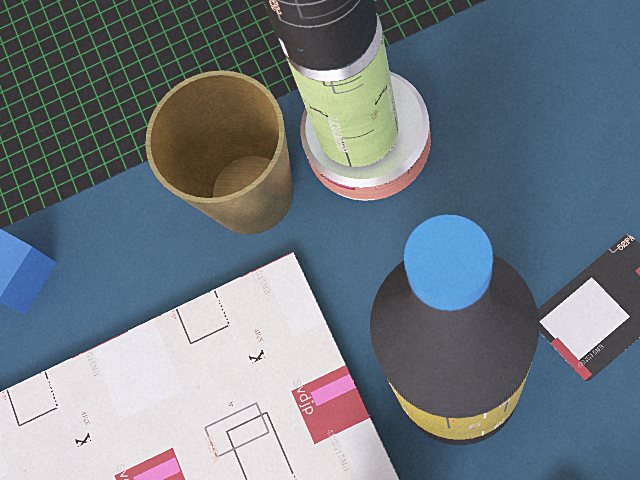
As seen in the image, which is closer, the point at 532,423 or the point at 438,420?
the point at 438,420

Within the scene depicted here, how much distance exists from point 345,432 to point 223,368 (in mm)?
89

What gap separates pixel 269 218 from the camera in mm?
643

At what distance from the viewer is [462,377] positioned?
41.3 cm

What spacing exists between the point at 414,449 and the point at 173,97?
0.862 feet

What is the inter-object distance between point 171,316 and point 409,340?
27.4cm

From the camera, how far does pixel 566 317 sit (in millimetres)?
621

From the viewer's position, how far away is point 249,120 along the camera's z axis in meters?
0.63

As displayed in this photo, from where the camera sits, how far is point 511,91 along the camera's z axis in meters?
0.67

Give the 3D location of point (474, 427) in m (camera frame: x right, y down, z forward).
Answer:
(0.081, 0.098, 0.514)

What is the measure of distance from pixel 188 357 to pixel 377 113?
7.99 inches

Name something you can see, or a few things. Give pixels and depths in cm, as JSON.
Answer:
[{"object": "bottle", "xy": [454, 332], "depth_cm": 38.2}]

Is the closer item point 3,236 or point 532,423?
point 532,423

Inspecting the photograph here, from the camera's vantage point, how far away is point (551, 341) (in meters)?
0.62

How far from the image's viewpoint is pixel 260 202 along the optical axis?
59.8 cm

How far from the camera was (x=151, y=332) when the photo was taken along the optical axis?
645 millimetres

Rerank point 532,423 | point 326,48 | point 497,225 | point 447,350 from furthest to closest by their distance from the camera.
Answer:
point 497,225 → point 532,423 → point 326,48 → point 447,350

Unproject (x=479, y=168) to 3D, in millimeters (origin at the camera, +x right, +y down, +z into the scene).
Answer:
(107, -48, 659)
